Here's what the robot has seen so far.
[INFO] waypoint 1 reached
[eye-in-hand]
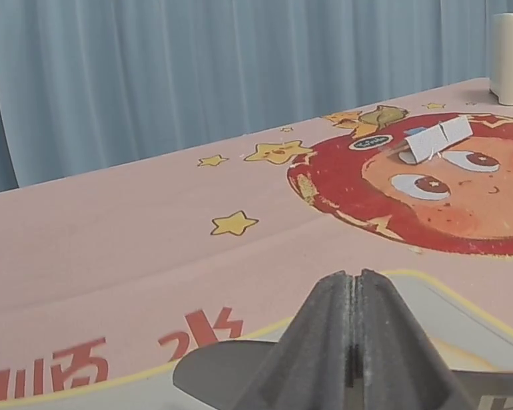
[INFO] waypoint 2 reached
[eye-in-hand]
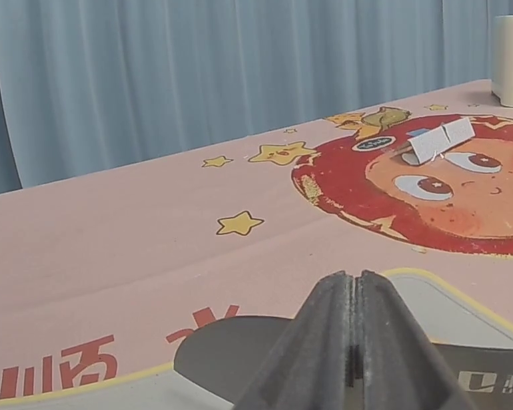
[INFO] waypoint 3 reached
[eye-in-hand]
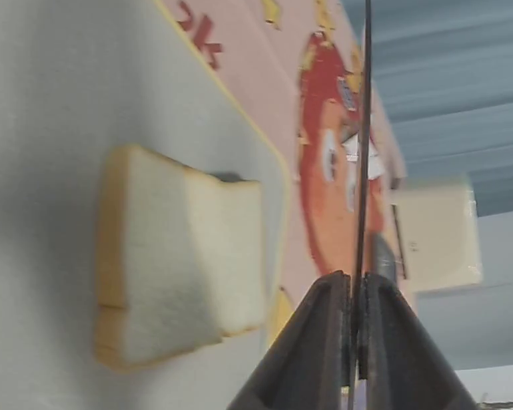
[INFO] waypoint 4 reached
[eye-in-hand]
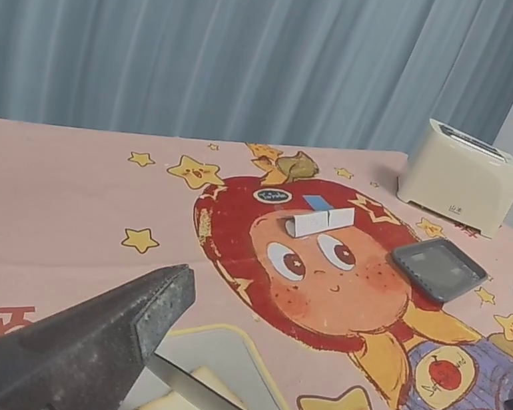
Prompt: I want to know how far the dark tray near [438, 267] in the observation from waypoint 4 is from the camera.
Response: 18.6 in

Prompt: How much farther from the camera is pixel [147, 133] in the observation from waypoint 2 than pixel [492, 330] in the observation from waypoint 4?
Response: 22.6 in

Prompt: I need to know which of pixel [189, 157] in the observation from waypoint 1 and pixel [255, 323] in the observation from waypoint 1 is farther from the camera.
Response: pixel [189, 157] in the observation from waypoint 1

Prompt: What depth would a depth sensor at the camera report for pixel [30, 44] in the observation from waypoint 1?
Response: 28.7 in

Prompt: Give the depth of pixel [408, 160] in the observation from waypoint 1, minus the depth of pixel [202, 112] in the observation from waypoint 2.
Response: -26.2 in

